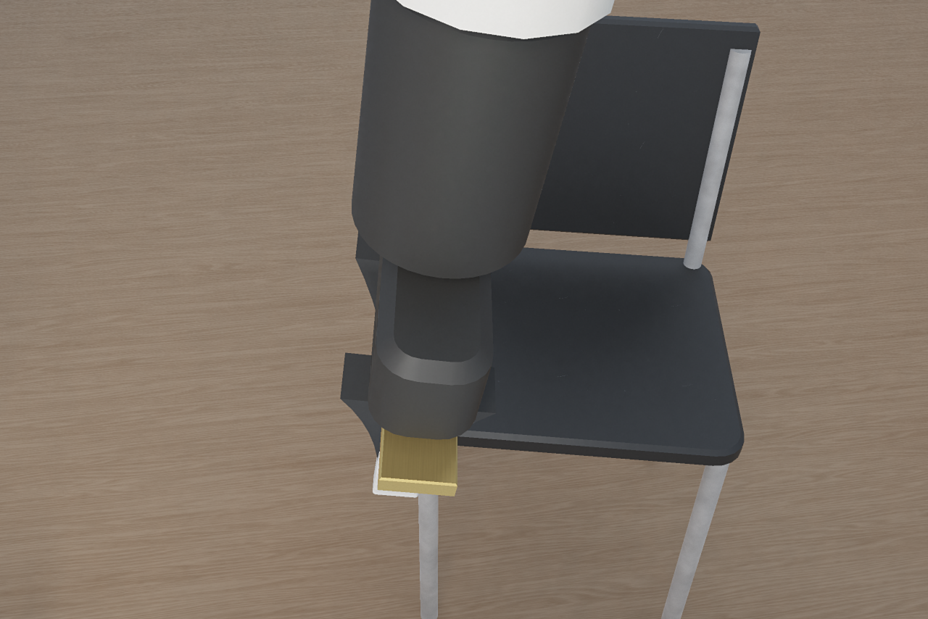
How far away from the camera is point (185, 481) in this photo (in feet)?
5.480

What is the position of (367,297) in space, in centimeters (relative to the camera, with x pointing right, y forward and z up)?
(-22.2, 209.3, 2.8)

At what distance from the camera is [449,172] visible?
0.208 meters

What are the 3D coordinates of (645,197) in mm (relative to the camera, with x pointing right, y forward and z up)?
(275, 1375, 170)

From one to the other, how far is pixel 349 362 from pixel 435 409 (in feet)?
0.145

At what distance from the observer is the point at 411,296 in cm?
23.1

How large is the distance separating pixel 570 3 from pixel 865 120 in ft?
9.662

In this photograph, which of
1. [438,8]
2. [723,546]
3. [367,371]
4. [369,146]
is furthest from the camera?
[723,546]

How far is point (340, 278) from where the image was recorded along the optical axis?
2.145m

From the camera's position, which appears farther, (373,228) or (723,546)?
(723,546)

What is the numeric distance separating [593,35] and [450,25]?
1.104 metres

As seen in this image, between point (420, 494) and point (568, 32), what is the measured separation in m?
1.126

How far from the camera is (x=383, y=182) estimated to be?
21.8 centimetres

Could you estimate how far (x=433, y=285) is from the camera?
0.771 ft

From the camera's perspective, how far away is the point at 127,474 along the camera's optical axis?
1681 mm

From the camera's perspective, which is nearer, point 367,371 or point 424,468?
point 424,468

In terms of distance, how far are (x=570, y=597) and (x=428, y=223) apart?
1387mm

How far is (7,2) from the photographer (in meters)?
3.387

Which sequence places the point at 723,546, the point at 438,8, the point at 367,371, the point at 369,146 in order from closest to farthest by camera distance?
the point at 438,8 < the point at 369,146 < the point at 367,371 < the point at 723,546

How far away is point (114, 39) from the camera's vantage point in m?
3.153

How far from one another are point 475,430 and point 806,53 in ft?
8.426

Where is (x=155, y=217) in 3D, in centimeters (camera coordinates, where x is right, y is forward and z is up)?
(-79.0, 232.3, 23.5)

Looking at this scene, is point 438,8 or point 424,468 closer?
point 438,8
